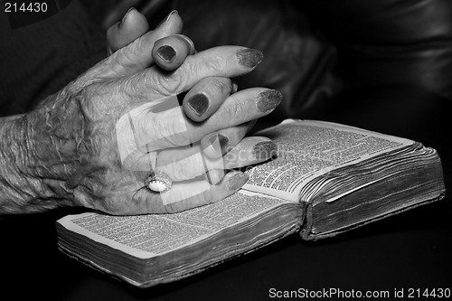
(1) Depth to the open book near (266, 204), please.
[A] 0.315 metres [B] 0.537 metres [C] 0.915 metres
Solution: [B]
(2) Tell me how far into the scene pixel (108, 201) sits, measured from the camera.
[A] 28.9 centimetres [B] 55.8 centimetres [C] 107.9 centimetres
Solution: [B]
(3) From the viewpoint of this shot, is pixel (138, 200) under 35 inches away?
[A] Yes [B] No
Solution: [A]
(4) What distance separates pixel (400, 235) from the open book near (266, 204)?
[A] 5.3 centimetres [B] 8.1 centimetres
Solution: [B]
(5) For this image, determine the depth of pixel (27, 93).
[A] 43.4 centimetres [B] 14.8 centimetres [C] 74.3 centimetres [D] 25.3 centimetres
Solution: [C]
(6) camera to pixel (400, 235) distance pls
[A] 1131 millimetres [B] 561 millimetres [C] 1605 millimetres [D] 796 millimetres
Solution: [B]
